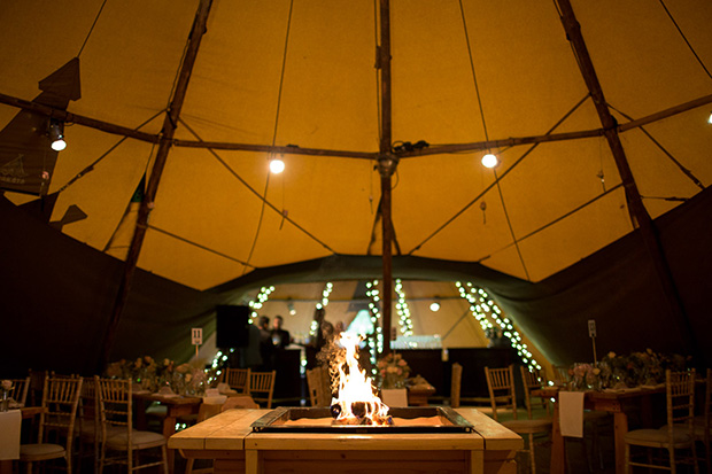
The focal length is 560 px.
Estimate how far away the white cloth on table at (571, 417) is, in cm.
472.7
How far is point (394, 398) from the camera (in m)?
5.676
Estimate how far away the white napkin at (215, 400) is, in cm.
506.2
